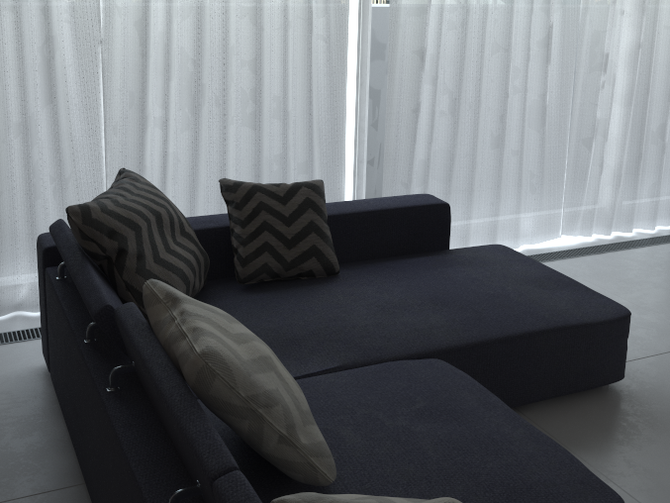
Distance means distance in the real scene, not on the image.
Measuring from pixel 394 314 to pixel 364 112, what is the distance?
4.92 ft

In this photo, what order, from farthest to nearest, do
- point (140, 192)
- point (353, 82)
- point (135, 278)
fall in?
point (353, 82), point (140, 192), point (135, 278)

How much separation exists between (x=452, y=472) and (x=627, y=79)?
3194mm

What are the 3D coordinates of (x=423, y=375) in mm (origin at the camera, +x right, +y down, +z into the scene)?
(255, 356, 2574)

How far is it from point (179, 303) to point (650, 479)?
60.2 inches

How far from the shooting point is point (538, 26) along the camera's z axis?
430 cm

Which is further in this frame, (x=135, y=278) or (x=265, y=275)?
(x=265, y=275)

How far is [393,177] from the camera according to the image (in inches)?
166

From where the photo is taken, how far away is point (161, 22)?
140 inches

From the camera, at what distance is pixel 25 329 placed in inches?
140

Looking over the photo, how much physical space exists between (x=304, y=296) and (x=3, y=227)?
52.8 inches

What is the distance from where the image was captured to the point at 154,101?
12.0 ft

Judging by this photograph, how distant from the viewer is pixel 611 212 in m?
4.84

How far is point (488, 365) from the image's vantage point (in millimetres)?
2861

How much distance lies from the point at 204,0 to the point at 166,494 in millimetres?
2352

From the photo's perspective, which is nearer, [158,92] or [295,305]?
[295,305]

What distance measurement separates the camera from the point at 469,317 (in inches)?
116

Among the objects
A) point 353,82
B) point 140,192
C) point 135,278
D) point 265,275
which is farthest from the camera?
point 353,82

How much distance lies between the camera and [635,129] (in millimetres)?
4778

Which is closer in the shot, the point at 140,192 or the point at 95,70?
the point at 140,192

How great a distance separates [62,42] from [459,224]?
211 cm

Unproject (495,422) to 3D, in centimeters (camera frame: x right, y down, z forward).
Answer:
(42, 44, 233)

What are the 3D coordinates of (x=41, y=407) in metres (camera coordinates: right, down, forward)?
(-0.97, 0.51, 2.97)
